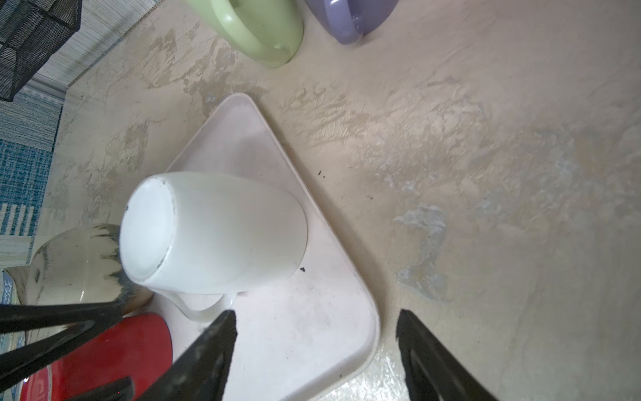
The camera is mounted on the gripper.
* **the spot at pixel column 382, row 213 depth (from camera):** 16.8cm
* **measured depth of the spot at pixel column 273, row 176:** 21.5cm
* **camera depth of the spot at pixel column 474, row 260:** 13.9cm
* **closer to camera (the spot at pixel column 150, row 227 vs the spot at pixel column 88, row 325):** the spot at pixel column 150, row 227
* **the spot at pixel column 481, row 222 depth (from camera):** 14.0cm
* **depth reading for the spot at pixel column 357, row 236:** 17.3cm
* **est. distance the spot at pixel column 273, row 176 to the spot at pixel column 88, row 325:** 15.5cm
